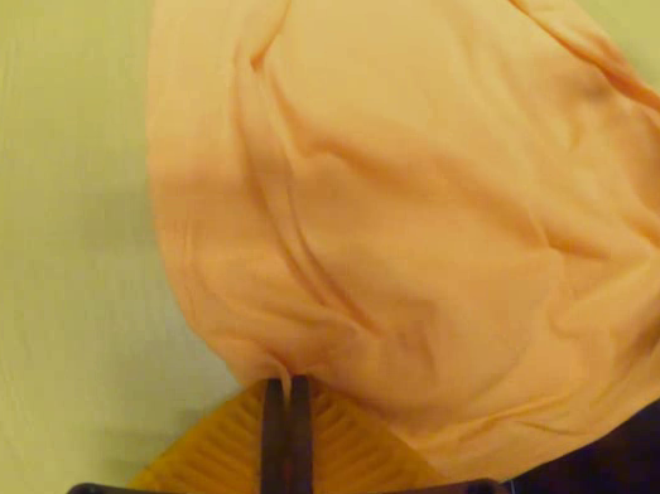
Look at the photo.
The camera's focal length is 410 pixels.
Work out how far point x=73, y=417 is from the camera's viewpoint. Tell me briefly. 13.1 centimeters, roughly.
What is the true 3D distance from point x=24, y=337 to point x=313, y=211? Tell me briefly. About 14.2 centimeters.
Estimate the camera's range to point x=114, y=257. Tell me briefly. Depth: 15.0 centimeters.
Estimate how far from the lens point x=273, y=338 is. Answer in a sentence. Point x=273, y=338 sits about 14.5 centimeters away.
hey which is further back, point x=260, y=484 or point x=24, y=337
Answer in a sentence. The farther one is point x=24, y=337.
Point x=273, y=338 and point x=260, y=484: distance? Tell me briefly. Best guess: 6.8 centimeters.
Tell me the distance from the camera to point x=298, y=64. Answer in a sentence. The depth is 17.2 centimeters.
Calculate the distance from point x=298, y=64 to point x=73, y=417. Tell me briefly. approx 20.8 centimeters
